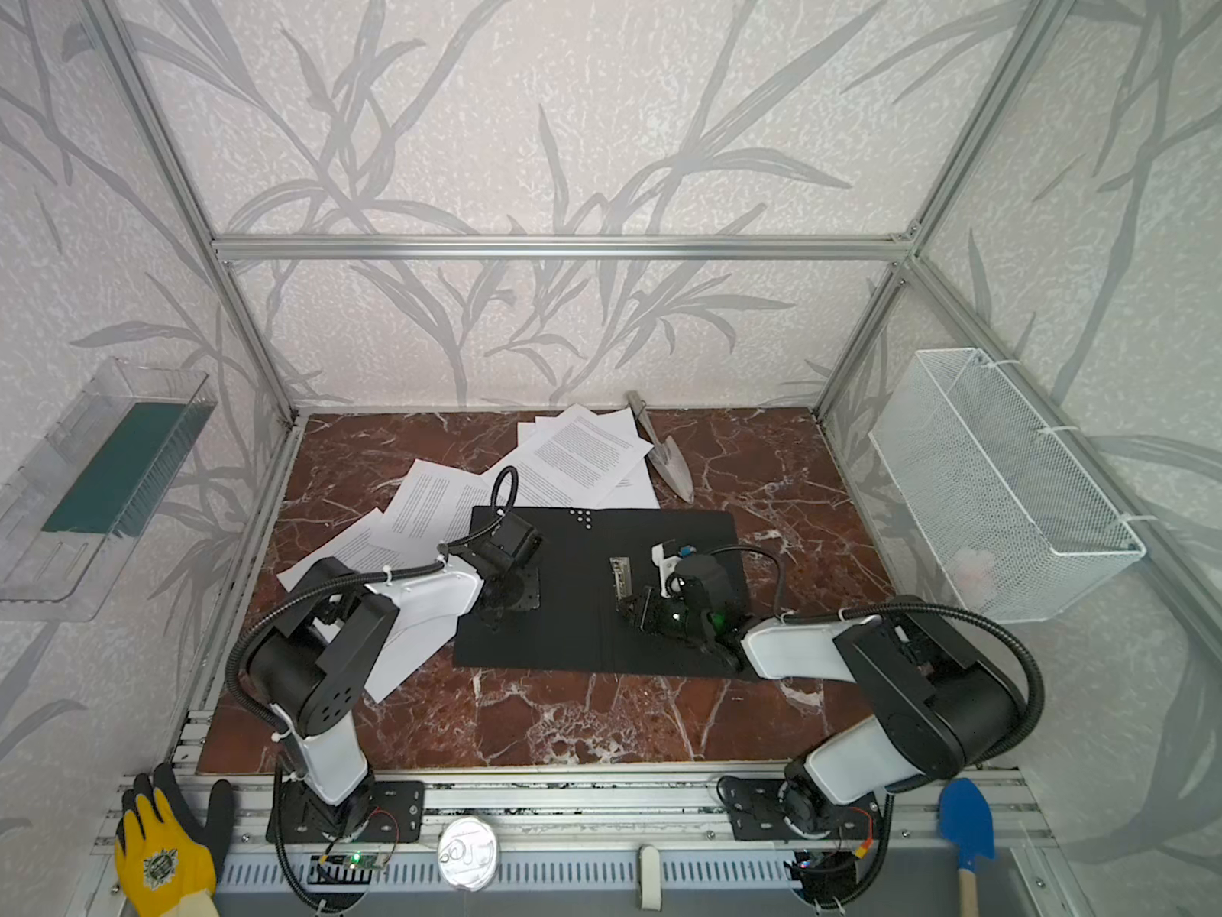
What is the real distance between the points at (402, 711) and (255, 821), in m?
0.23
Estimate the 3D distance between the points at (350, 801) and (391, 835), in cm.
12.5
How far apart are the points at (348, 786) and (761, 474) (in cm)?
90.6
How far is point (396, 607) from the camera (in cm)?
50.5
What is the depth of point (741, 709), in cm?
84.9
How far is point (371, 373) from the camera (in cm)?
120.1
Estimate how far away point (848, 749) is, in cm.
58.2
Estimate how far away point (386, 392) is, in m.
1.24
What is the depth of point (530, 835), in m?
0.75
